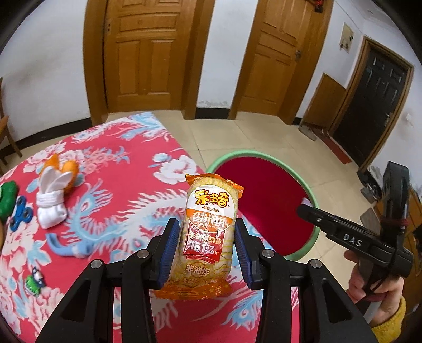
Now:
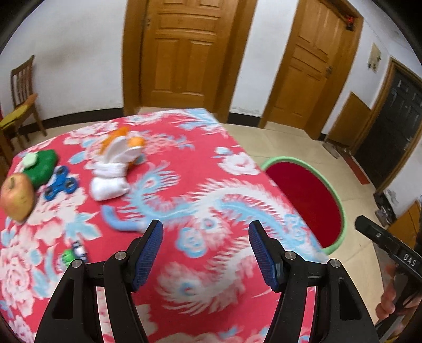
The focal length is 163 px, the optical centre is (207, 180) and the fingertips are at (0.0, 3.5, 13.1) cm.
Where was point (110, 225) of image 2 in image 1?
[54, 251]
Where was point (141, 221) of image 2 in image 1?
[77, 246]
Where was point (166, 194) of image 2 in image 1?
[99, 216]
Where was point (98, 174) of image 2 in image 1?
[39, 205]
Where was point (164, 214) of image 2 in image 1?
[97, 237]
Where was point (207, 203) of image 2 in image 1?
[137, 221]
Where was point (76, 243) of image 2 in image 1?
[34, 269]
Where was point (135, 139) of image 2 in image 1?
[67, 163]
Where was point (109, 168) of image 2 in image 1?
[46, 198]
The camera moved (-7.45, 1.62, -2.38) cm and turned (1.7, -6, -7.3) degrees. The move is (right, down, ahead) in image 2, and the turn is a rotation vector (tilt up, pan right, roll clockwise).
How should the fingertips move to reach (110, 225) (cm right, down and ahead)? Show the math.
Same point in image 1: (54, 251)
Lens distortion: too large to triangulate
Depth by eye ≈ 15.9 cm
Right of the camera ≈ -11.2 cm
Down from the camera ≈ 5.2 cm
From the fingertips = (right, down, depth) - fingertips = (-11.2, 5.2, 15.9) - (0.0, 3.5, 13.1) = (-11.2, 1.7, 2.8) cm
Between the fingers? no
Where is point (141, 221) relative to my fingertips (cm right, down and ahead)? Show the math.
Same point in image 1: (77, 246)
Lens distortion: too large to triangulate
Depth by eye ≈ 16.6 cm
Right of the camera ≈ -7.3 cm
Down from the camera ≈ 4.6 cm
From the fingertips = (right, down, depth) - fingertips = (-7.3, 4.6, 16.6) - (0.0, 3.5, 13.1) = (-7.3, 1.1, 3.5) cm
Between the fingers? no
